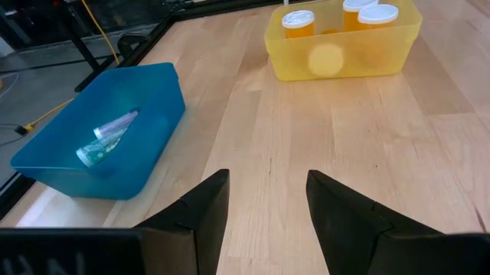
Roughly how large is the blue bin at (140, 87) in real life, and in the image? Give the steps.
Real size ≈ 19.4 cm
Opposite edges: (58, 190), (177, 78)
Size in pixels = √((177 - 58)² + (190 - 78)²) = 163 px
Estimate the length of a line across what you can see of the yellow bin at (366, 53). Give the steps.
Real size ≈ 18.0 cm
Opposite edges: (266, 43), (417, 34)
Size in pixels = √((417 - 266)² + (43 - 34)²) = 151 px
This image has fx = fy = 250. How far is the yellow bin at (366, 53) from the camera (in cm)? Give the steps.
Distance = focal length · real size / size in pixels = 250 · 18.0 / 151 = 29.8 cm
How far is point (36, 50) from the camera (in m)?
3.570
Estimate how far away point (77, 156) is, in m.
0.321
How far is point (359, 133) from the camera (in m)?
0.269
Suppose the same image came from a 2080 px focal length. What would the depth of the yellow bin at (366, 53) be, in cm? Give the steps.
Distance = focal length · real size / size in pixels = 2080 · 18.0 / 151 = 247.9 cm
